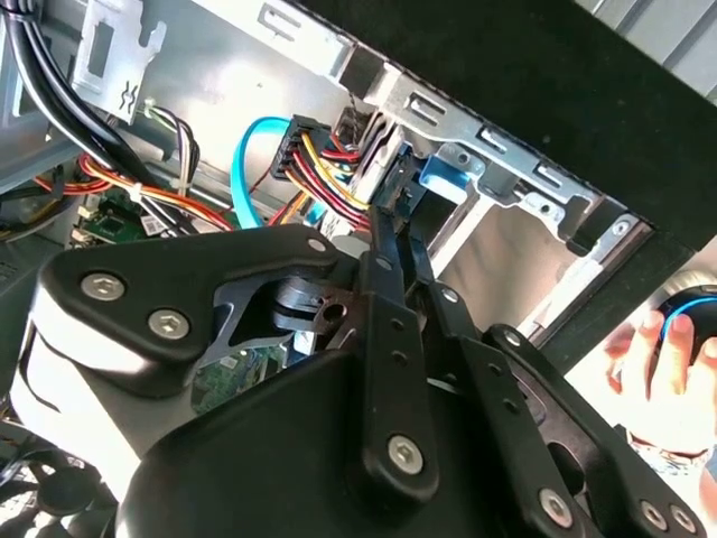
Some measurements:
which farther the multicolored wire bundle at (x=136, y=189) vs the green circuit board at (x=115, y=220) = green circuit board
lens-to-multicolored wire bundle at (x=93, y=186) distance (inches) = 10.8
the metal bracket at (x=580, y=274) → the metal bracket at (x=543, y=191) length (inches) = 1.5
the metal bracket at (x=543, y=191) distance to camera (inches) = 5.6
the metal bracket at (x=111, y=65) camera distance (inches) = 8.9
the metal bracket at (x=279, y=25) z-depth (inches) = 4.7
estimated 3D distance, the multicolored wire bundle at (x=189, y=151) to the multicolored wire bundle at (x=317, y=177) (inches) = 4.3
